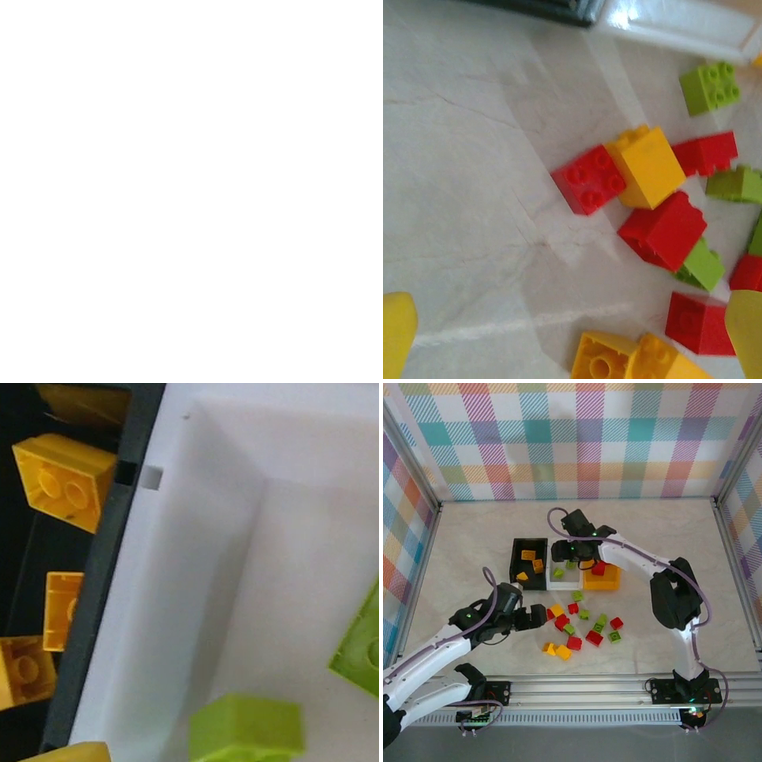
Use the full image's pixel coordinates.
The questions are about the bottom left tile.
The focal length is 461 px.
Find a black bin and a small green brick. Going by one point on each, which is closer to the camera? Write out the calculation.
Black bin: pixel (96, 625), depth ~ 13.8 cm
Small green brick: pixel (245, 733), depth ~ 16.7 cm
Compare the depths: 13.8 < 16.7
Answer: black bin
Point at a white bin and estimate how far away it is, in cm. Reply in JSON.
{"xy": [196, 461], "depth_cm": 14.3}
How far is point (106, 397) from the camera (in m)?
0.151
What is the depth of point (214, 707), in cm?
17.9
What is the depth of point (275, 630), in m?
0.198
